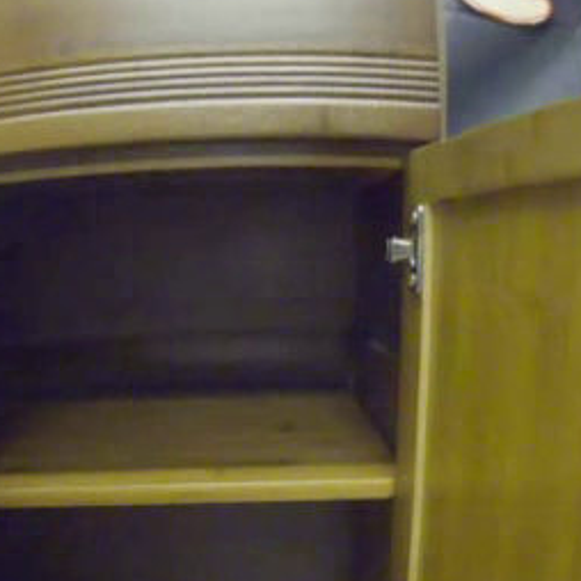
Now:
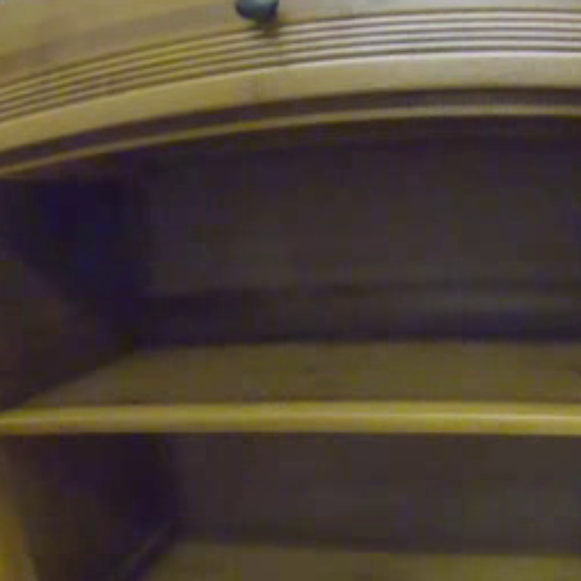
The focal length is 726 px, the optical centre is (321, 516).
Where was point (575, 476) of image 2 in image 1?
[294, 524]
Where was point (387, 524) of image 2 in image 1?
out of view
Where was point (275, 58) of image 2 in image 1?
out of view
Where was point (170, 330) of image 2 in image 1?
out of view
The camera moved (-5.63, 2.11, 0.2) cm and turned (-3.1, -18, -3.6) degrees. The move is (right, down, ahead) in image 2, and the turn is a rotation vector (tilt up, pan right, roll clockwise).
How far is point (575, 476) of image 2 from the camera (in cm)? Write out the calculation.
Same point in image 1: (294, 524)
Lens distortion: too large to triangulate
Estimated depth: about 71.2 cm
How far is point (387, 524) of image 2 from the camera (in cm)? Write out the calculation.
Same point in image 1: out of view, so can't triangulate
Estimated depth: about 78.5 cm
